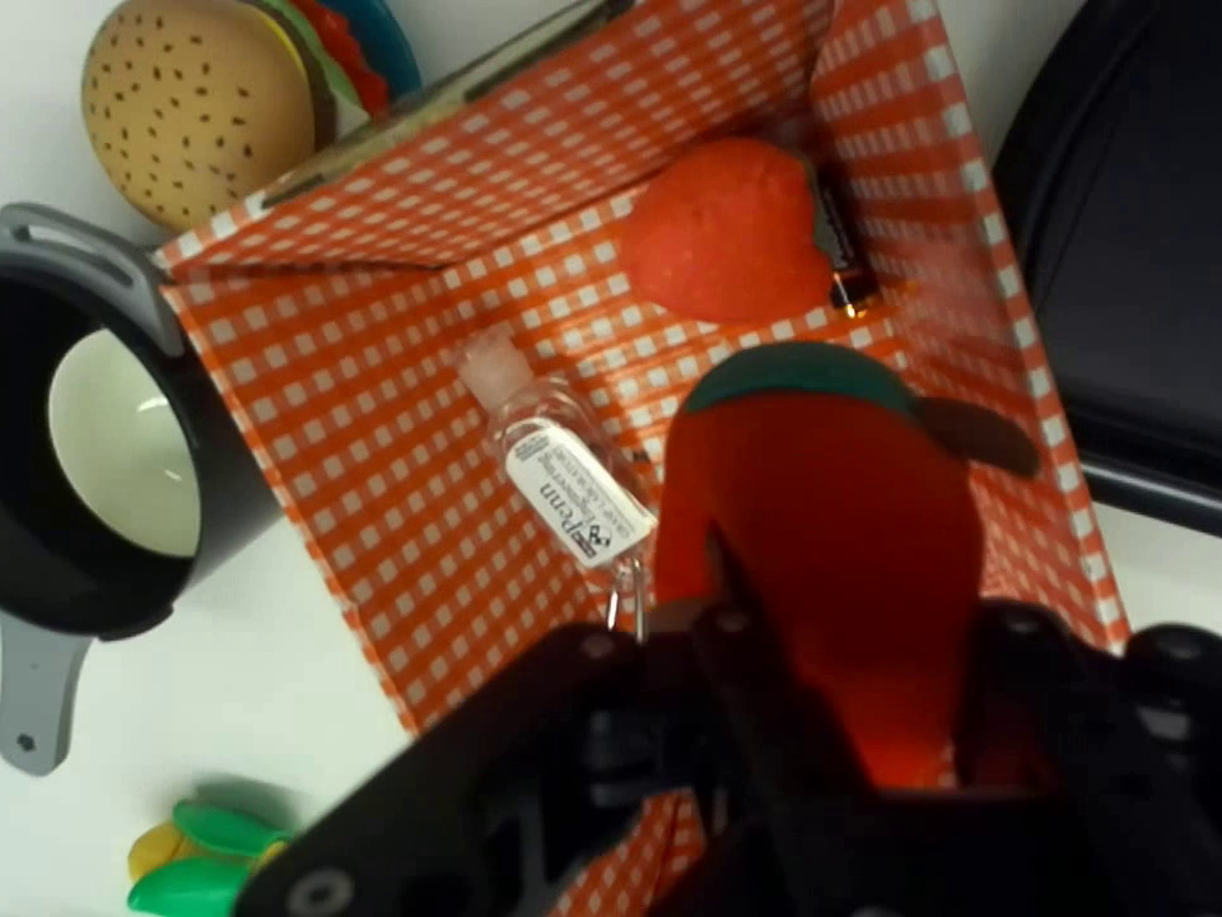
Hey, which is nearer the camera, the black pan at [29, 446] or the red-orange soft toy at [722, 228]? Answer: The red-orange soft toy sits closer.
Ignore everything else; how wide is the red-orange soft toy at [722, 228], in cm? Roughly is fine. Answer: It measures about 5 cm.
